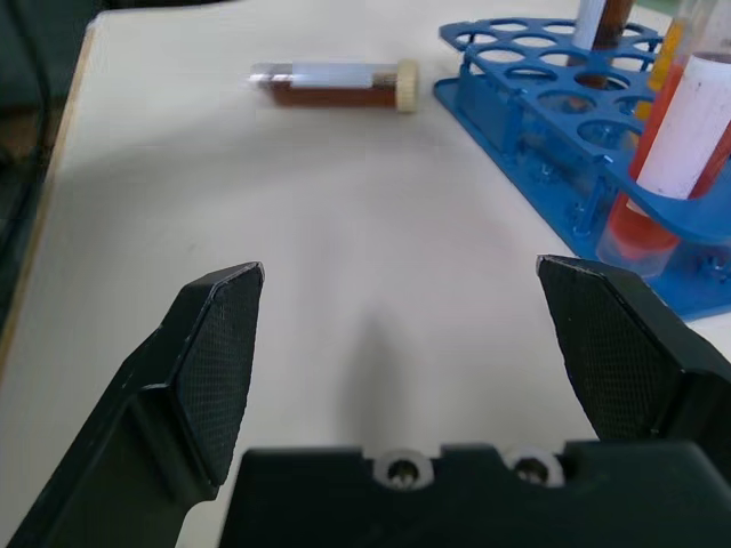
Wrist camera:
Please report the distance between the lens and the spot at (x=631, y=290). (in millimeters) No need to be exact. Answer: 73 mm
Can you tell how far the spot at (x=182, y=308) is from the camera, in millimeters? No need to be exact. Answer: 72 mm
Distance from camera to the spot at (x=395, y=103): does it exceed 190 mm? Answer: yes
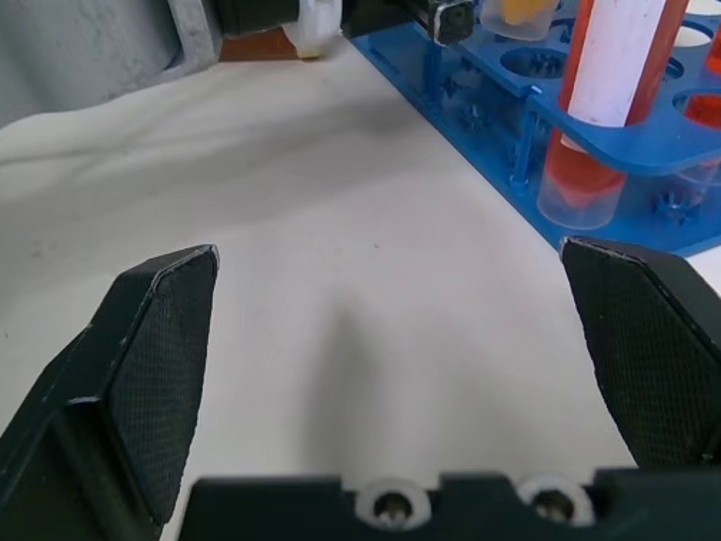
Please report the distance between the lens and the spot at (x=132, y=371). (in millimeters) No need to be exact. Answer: 66 mm
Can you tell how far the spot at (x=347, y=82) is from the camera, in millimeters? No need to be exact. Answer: 292 mm
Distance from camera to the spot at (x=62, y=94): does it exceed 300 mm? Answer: no
